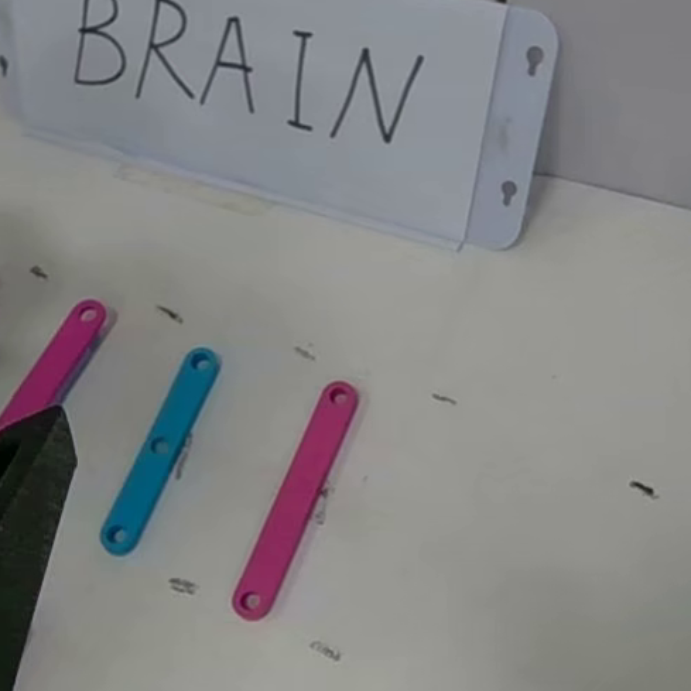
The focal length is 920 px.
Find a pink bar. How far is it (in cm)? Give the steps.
Pixel: (276, 547)
Edge pixels: (246, 617), (346, 383)
Apparent size = √((346 - 246)² + (617 - 383)²) = 254 px
Real size ≈ 12.8 cm
Depth = focal length × real size / apparent size = 920 × 12.8 / 254 = 46.4 cm
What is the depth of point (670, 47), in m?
0.42
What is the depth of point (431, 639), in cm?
41.6
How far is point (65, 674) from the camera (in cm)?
43.0
